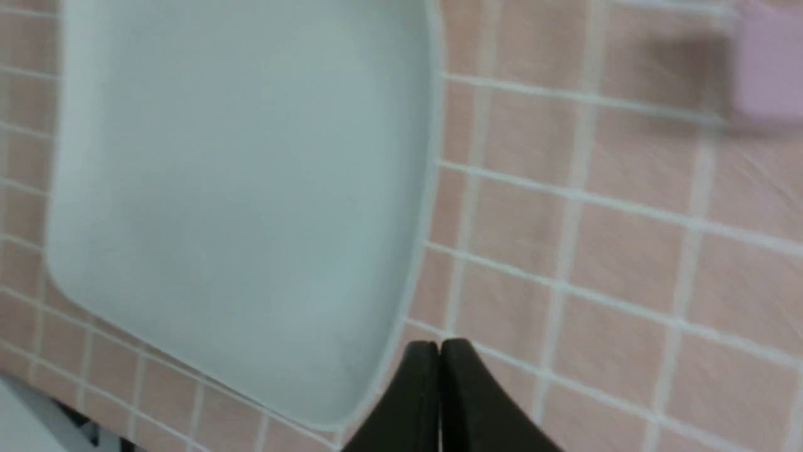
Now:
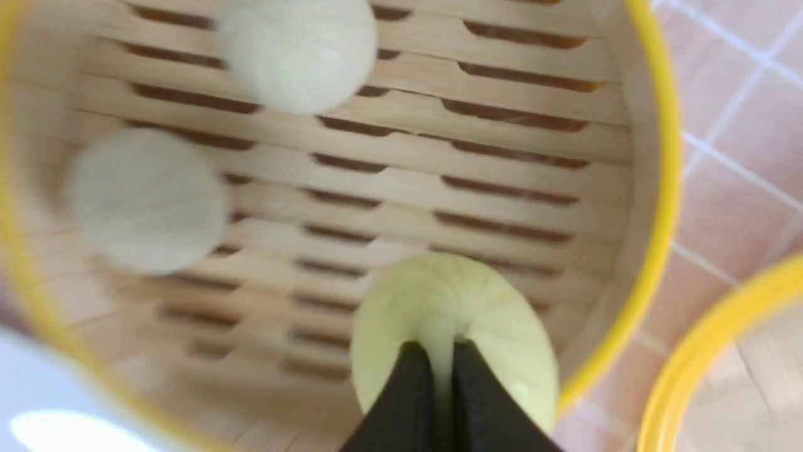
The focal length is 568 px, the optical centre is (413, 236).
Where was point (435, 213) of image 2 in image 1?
out of view
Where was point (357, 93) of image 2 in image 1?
out of view
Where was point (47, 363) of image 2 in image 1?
out of view
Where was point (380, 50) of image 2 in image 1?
out of view
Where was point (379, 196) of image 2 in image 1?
out of view
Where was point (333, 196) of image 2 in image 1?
out of view
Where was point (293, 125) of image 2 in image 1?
out of view
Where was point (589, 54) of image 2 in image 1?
out of view
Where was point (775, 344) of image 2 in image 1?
out of view
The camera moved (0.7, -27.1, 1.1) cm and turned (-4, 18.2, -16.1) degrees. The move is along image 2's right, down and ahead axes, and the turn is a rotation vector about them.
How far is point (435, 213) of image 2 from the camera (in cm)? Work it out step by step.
Same point in image 1: out of view, so can't triangulate
Depth by eye: about 22.6 cm
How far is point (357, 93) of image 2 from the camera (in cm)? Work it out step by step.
Same point in image 1: out of view, so can't triangulate
Depth by eye: about 22.8 cm
